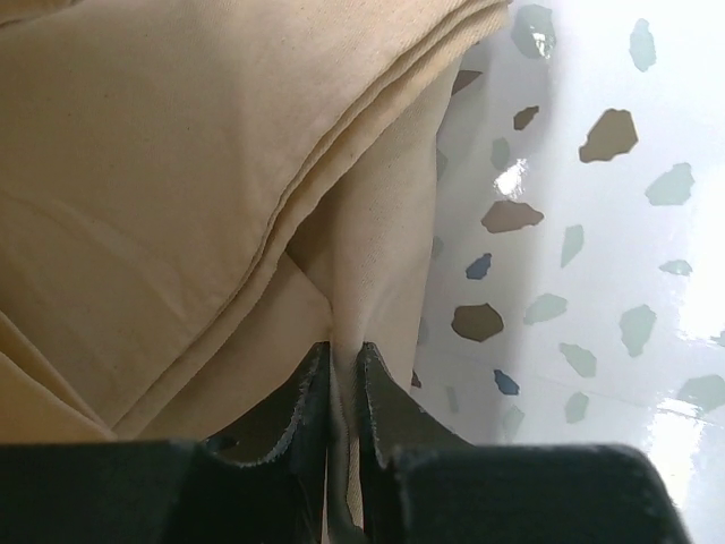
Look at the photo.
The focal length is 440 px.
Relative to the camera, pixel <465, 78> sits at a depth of 16.5cm.
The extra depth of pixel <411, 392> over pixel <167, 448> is 14.3cm.
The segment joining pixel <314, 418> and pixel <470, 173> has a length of 11.2cm.
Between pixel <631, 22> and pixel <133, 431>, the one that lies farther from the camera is pixel <133, 431>.
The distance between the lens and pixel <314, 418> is 9.0cm.
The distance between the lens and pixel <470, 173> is 16.5cm.
